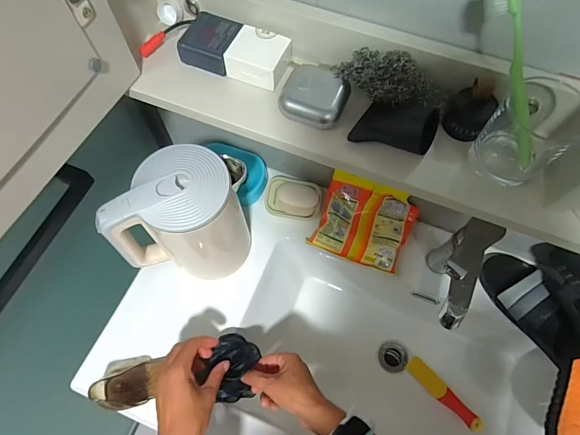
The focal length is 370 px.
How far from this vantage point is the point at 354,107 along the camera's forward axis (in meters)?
0.420

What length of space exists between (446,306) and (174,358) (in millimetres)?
387

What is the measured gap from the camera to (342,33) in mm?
422

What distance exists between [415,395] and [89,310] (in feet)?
2.858

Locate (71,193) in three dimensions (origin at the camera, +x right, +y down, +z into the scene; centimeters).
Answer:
(-33.7, -3.8, 56.7)

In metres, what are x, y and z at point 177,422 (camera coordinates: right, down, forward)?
(-0.133, 0.243, 0.436)

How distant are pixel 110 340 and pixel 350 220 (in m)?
0.467

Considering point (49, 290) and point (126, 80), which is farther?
point (49, 290)

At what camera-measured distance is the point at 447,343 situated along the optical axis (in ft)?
2.557

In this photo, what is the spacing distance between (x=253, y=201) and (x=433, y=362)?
0.514m

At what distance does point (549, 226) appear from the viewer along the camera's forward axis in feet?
1.194

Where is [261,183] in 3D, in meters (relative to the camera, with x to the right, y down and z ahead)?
(-0.055, -0.066, 0.713)

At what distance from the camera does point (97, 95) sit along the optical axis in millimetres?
387

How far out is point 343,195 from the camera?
691 mm

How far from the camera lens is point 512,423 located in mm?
677

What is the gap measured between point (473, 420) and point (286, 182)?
0.559m

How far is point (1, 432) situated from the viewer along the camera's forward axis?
33.26 inches

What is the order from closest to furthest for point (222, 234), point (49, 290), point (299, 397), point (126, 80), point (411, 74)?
1. point (411, 74)
2. point (126, 80)
3. point (299, 397)
4. point (222, 234)
5. point (49, 290)

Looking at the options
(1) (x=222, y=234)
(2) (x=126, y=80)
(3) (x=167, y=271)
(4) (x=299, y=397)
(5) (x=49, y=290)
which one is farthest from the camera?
(5) (x=49, y=290)

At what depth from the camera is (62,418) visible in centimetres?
97.5

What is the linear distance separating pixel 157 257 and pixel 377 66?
43.5 centimetres

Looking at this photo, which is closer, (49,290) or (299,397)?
(299,397)

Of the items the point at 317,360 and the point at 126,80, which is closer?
the point at 126,80
